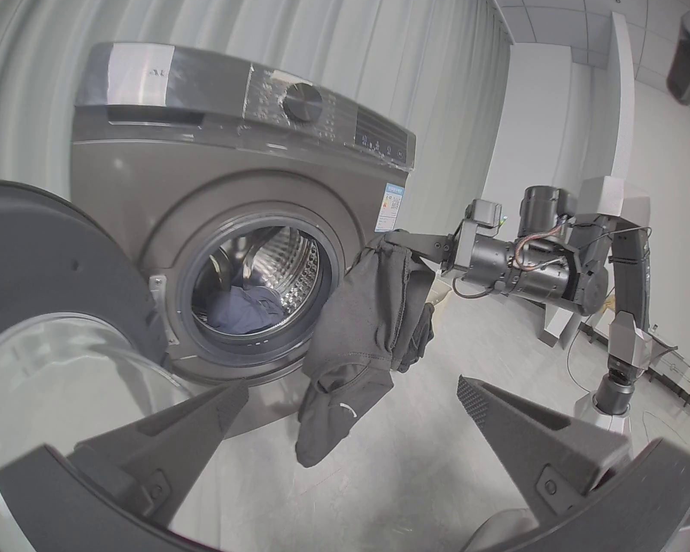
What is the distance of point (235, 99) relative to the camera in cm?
21.1

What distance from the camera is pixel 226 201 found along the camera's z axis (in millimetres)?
285

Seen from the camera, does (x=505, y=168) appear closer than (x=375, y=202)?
No

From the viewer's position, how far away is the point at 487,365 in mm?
1046

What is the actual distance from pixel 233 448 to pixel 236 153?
2.199ft

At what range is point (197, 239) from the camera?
28.1 cm

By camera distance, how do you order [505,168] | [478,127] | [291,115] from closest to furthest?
[291,115] < [478,127] < [505,168]

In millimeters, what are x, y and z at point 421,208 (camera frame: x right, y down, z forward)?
(541, -479, 1500)

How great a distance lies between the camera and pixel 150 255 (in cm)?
24.5

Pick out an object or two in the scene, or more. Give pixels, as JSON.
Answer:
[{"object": "garment", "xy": [366, 335]}]

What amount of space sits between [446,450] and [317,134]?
0.930m

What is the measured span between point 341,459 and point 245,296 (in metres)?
0.522

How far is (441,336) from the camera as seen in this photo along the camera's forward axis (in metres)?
1.206

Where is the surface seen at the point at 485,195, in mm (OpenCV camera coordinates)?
(1562, -882, 2135)

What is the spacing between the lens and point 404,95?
38.14 inches

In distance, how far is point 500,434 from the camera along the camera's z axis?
6.6 centimetres

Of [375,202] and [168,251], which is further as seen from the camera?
[375,202]

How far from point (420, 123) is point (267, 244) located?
117.1cm
